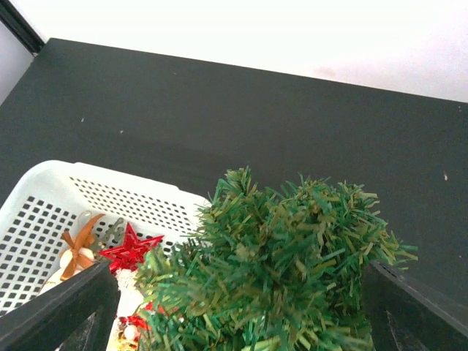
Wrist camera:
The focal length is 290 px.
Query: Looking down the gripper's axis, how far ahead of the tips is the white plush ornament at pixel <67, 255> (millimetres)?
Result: around 223 millimetres
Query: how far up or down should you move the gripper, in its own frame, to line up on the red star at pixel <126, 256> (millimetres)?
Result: 200 millimetres down
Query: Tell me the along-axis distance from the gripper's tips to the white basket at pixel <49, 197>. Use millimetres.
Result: around 260 millimetres
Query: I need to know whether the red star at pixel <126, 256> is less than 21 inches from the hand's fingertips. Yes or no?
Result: yes
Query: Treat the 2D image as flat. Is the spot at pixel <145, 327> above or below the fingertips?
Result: below
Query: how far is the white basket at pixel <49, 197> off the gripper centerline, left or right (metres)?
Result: 0.256 metres left
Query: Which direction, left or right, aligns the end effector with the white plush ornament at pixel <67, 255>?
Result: left
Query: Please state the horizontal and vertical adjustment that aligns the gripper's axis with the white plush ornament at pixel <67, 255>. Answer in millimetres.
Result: 228 millimetres left, 193 millimetres down
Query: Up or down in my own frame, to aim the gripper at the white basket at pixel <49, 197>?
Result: down
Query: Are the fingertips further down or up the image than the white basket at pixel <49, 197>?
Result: down
